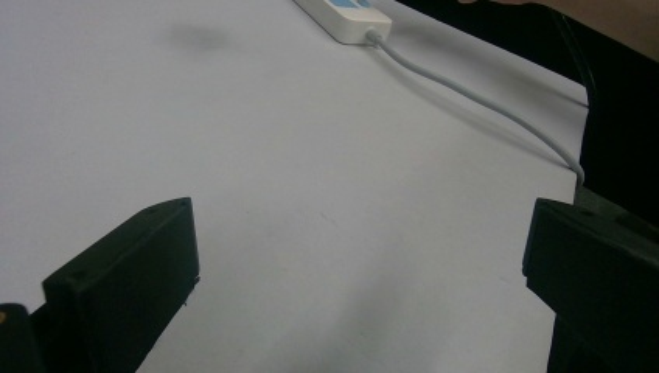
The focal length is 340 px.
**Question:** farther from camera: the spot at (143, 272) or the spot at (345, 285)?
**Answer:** the spot at (345, 285)

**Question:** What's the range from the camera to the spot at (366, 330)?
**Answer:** 6.1 inches

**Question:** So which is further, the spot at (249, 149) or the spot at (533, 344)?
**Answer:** the spot at (249, 149)

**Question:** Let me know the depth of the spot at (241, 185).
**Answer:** 7.8 inches

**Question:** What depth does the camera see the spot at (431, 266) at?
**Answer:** 7.5 inches

